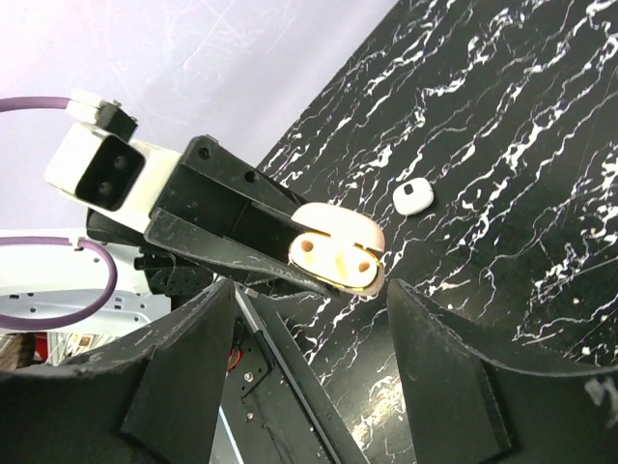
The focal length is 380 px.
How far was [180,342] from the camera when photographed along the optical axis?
0.290 ft

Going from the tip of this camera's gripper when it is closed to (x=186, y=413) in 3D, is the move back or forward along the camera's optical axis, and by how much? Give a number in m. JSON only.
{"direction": "back", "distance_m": 0.057}

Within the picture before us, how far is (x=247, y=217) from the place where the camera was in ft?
0.860

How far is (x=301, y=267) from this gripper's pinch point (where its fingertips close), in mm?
59

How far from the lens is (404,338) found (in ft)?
0.391

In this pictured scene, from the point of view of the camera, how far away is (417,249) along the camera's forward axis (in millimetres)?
502

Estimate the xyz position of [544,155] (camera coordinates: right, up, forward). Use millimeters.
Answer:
(279, 98, 452)

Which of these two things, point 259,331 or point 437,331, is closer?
point 437,331

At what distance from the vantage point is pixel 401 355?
12.3 centimetres

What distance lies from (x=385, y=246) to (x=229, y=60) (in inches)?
16.94

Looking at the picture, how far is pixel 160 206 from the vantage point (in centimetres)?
23.6

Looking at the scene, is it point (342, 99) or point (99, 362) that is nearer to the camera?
point (99, 362)

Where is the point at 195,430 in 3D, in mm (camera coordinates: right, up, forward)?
(-31, -51, 99)

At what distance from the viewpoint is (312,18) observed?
27.28 inches

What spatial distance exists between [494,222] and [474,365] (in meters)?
0.435

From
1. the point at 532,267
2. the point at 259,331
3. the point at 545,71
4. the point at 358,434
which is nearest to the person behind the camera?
the point at 532,267

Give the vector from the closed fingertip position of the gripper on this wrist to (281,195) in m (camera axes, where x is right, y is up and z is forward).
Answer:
(-0.017, 0.044, 0.082)

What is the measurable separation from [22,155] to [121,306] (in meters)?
0.328

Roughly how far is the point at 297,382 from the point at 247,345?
0.354 ft

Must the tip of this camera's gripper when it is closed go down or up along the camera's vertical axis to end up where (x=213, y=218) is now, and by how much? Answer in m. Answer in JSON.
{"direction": "up", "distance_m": 0.031}

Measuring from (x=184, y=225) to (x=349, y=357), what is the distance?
342 millimetres

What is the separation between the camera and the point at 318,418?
49.8cm

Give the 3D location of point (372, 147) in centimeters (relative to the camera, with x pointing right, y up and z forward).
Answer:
(9.6, 14.3, 61.2)

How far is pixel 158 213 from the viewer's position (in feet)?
0.745

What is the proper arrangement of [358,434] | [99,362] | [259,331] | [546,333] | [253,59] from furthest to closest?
[253,59] > [259,331] > [358,434] > [546,333] > [99,362]

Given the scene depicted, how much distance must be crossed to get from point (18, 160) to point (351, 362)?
1.948 feet

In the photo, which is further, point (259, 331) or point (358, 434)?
point (259, 331)
